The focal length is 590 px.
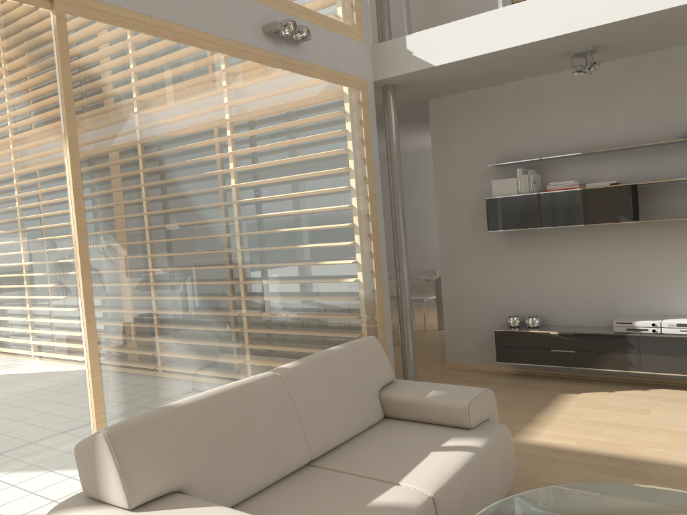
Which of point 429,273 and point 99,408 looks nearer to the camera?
point 99,408

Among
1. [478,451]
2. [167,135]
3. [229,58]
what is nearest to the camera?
[478,451]

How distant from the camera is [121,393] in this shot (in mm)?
2983

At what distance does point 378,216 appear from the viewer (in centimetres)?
501

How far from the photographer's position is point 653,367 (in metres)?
4.69

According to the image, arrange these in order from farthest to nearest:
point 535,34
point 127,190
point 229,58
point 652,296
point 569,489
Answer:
point 652,296 → point 535,34 → point 229,58 → point 127,190 → point 569,489

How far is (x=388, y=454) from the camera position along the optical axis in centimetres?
274

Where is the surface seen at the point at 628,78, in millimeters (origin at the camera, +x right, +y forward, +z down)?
(2342, 4892, -1476)

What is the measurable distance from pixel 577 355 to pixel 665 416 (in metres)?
0.95

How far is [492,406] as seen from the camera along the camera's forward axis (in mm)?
3180

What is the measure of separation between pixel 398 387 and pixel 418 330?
5053mm

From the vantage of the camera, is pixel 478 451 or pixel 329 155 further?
pixel 329 155

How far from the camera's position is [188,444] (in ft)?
7.32

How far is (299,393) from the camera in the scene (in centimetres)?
278

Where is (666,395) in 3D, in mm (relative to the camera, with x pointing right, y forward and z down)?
(2494, 4594, 1070)

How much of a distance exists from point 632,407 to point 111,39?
4.21 m

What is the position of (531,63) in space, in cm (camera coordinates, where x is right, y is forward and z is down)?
(152, 483, -158)

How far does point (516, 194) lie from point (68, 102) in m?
3.72

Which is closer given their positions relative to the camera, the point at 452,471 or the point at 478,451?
the point at 452,471

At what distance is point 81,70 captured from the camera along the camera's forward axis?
2871 mm

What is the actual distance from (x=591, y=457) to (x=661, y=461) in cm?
37

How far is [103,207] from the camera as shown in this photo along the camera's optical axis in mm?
2939

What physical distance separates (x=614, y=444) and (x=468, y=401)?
4.50 ft
